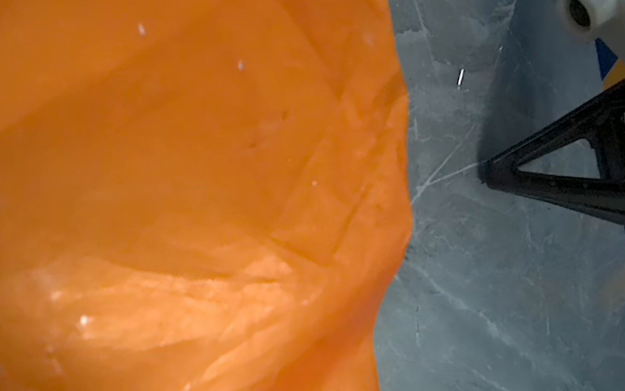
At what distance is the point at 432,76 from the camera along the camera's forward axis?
0.336m

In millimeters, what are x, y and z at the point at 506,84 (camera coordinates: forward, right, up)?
(409, 120, 65)

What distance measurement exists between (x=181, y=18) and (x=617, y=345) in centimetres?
53.9

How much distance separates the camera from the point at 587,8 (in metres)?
0.371

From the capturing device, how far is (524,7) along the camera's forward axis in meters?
0.445

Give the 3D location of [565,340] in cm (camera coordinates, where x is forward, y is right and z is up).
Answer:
(44.5, 17.7, -10.2)

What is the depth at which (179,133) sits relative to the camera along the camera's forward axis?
9.0 centimetres

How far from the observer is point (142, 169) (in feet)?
0.277

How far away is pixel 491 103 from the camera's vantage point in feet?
1.281

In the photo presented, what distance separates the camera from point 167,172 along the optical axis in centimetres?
8.8

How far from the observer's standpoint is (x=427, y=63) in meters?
0.334

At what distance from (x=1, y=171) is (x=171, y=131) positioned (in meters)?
0.029

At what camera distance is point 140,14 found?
8.7 centimetres

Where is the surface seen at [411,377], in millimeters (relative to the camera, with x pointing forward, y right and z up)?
(290, 47, -88)
